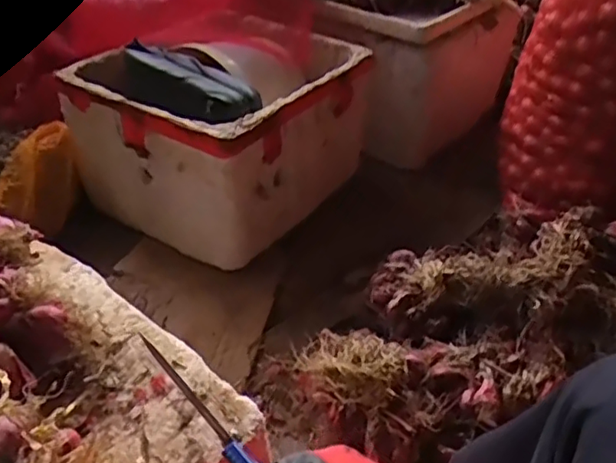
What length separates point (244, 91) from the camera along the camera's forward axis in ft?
3.437

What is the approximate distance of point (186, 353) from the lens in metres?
0.621

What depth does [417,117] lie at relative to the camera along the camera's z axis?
148.2 cm

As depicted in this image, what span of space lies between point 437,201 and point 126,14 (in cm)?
81.5

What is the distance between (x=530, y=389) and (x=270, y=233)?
528mm

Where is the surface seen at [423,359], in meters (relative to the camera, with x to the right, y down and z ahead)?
(0.172, 0.191, 0.907)

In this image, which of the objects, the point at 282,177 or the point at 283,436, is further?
the point at 282,177

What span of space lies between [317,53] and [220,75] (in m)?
0.349

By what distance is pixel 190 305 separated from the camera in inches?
43.38

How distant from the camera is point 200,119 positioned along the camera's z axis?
3.247 ft

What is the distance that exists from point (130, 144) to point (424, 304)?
58.2 cm

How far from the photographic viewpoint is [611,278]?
109.3 centimetres

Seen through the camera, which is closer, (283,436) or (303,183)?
(283,436)

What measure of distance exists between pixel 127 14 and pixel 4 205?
45.4 centimetres

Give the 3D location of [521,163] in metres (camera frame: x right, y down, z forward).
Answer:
(0.497, -0.158, 1.418)

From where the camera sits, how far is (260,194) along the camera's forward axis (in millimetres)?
1102

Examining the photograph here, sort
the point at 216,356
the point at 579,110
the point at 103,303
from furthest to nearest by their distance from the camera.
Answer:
the point at 579,110 > the point at 216,356 > the point at 103,303

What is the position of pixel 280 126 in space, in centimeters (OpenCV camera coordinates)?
(-4.9, -18.6, 107.8)

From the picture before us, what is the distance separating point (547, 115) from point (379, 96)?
1.229ft

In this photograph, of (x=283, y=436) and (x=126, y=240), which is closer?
(x=283, y=436)

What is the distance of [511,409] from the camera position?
0.910 m

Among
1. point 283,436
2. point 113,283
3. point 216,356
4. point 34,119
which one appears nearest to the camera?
point 283,436

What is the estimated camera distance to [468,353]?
37.70 inches
